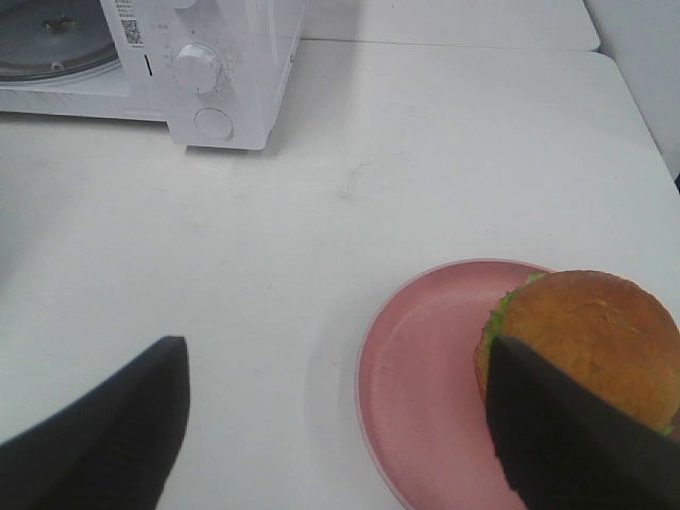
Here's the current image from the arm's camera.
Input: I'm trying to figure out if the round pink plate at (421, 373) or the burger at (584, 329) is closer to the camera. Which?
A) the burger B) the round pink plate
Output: A) the burger
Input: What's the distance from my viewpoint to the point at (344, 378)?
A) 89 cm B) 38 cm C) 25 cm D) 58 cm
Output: B) 38 cm
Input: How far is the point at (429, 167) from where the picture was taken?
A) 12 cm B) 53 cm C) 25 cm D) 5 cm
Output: B) 53 cm
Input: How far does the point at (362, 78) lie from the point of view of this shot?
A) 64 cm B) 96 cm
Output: A) 64 cm
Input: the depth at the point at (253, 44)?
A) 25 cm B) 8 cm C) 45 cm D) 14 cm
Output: C) 45 cm
